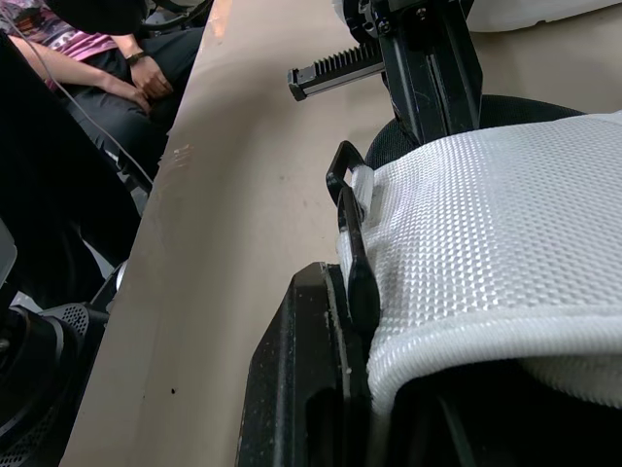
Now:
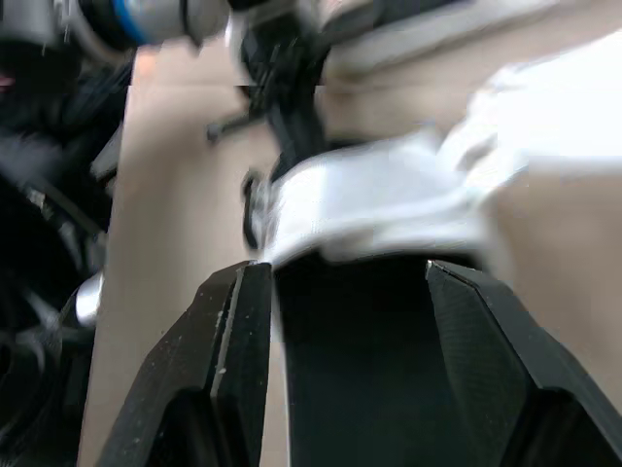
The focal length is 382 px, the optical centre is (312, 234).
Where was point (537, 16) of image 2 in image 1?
out of view
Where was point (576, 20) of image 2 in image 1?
out of view
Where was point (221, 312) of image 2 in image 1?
on the gripper
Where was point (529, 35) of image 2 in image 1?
out of view
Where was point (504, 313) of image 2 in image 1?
on the gripper
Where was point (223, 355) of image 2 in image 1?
on the gripper
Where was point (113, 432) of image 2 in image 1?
on the gripper
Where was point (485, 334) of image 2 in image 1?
on the gripper
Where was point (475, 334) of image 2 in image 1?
on the gripper
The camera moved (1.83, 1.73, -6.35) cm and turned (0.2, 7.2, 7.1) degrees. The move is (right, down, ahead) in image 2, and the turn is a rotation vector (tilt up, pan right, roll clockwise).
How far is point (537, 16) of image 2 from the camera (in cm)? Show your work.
Same point in image 1: out of view, so can't triangulate
Estimated depth ≈ 28.5 cm
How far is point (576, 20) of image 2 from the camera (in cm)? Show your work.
Same point in image 1: out of view, so can't triangulate
Estimated depth ≈ 27.5 cm
